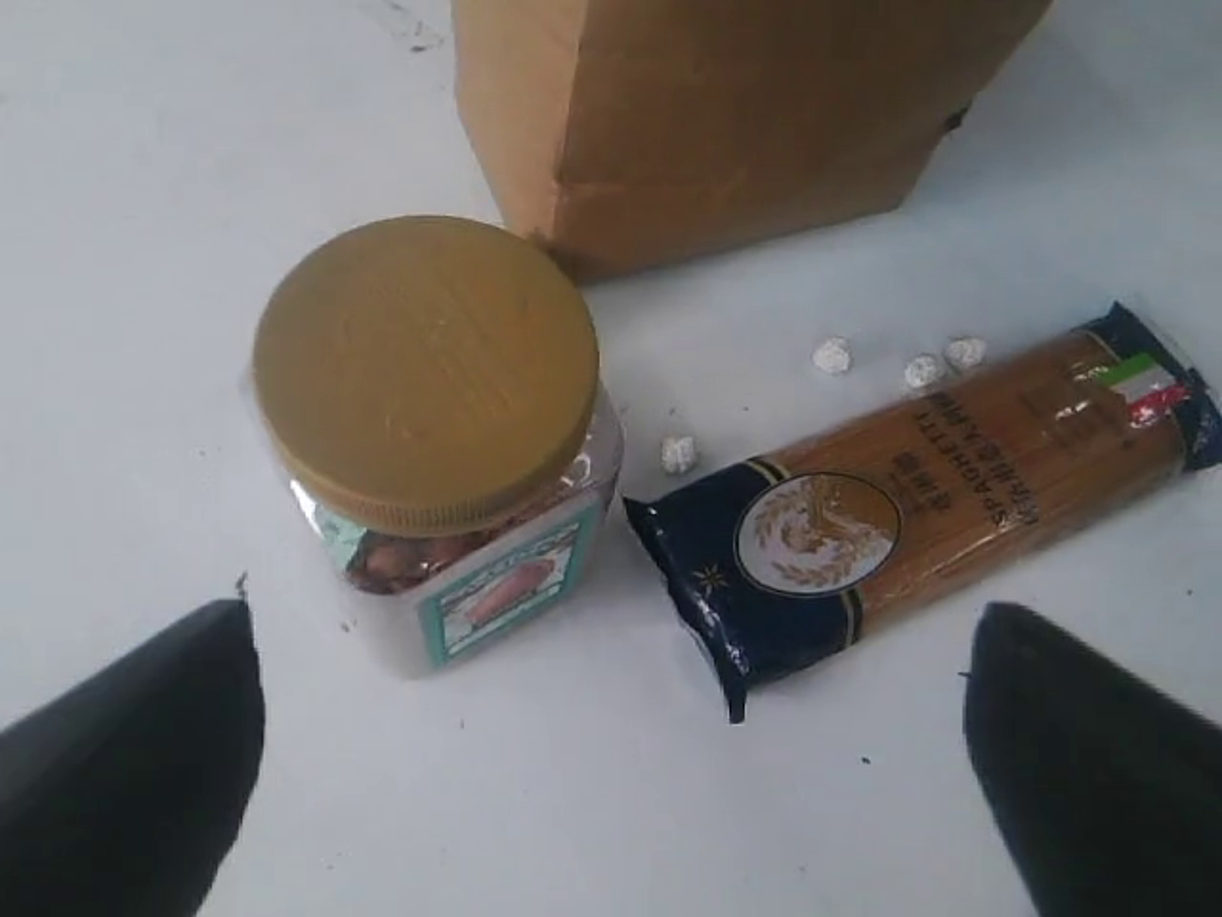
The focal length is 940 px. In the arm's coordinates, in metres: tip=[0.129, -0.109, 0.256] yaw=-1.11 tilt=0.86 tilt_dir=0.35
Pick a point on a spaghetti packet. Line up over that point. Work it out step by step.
Spaghetti packet: at (919, 505)
Going straight down, the gripper lands at: (514, 838)
Error right in the picture ≈ 0.164 m
Error up in the picture ≈ 0.131 m
Picture right, in the arm's axes = (cos(yaw), sin(yaw)) = (cos(-1.11), sin(-1.11)) = (0.445, -0.896)
Picture up, in the arm's axes = (-sin(yaw), cos(yaw)) = (0.896, 0.445)
Move = error right · picture right + error up · picture up = 0.164 · (0.445, -0.896) + 0.131 · (0.896, 0.445) = (0.190, -0.089) m
New position = tip + move = (0.129, -0.109) + (0.190, -0.089) = (0.319, -0.198) m
Length of the move = √(0.190² + (-0.089)²) = 0.210 m
Lined up before the move (within 0.02 m)? 0.210 ≥ 0.02, so no
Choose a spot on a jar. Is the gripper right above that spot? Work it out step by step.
Jar: at (430, 430)
Going straight down, the gripper lands at: (514, 838)
Error right in the picture ≈ -0.036 m
Error up in the picture ≈ 0.086 m
Picture right, in the arm's axes = (cos(yaw), sin(yaw)) = (cos(-1.11), sin(-1.11)) = (0.445, -0.896)
Picture up, in the arm's axes = (-sin(yaw), cos(yaw)) = (0.896, 0.445)
Move = error right · picture right + error up · picture up = -0.036 · (0.445, -0.896) + 0.086 · (0.896, 0.445) = (0.061, 0.071) m
New position = tip + move = (0.129, -0.109) + (0.061, 0.071) = (0.190, -0.038) m
Length of the move = √(0.061² + 0.071²) = 0.094 m
Lined up (within 0.02 m)? 0.094 ≥ 0.02, so no
